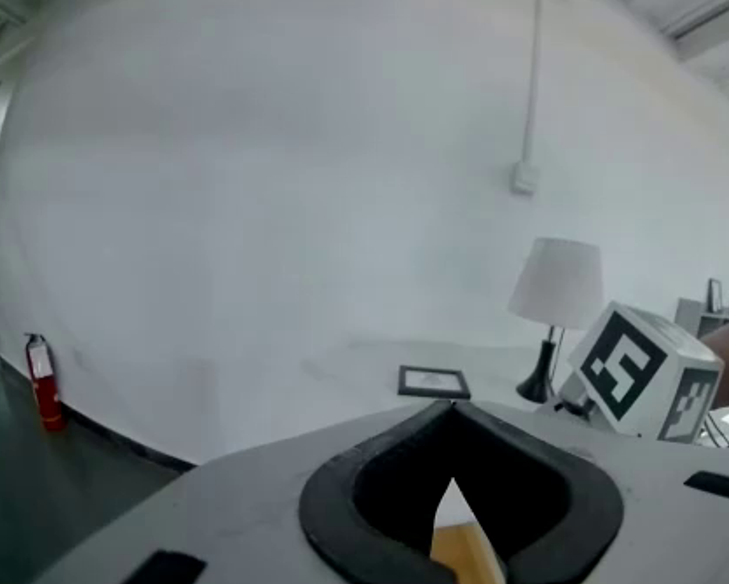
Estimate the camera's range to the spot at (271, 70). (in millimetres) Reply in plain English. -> 727 mm or so.
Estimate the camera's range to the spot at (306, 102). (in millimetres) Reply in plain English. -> 738 mm or so.
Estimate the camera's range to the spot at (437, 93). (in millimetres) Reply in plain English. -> 696 mm or so.
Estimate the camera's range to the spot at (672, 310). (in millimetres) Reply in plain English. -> 725 mm or so.
